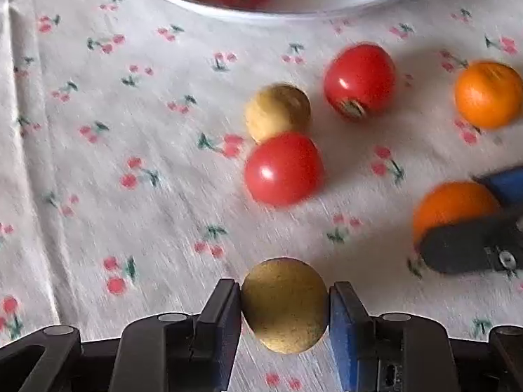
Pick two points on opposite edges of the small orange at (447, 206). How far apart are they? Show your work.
True span ≈ 3.0 cm
Edges: (412, 221), (488, 190)
Apparent span = √((488 − 412)² + (221 − 190)²) = 82 px
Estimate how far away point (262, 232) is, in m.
0.19
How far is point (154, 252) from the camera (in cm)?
18.6
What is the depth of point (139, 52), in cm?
24.3
